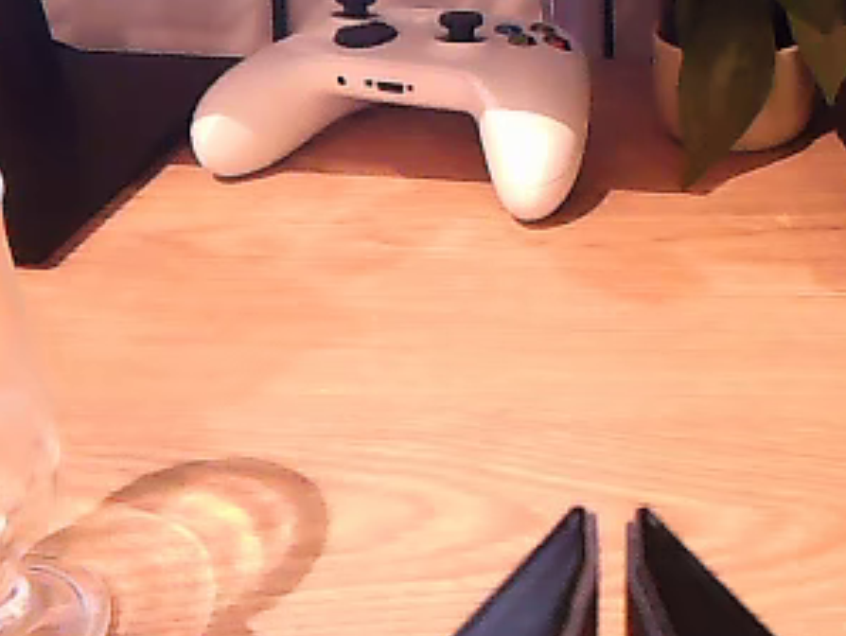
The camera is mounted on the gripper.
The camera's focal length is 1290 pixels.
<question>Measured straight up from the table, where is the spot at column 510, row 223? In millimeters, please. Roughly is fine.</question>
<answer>0</answer>
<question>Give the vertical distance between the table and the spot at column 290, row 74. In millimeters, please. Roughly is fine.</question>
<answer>35</answer>
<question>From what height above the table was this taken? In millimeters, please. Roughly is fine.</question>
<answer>225</answer>
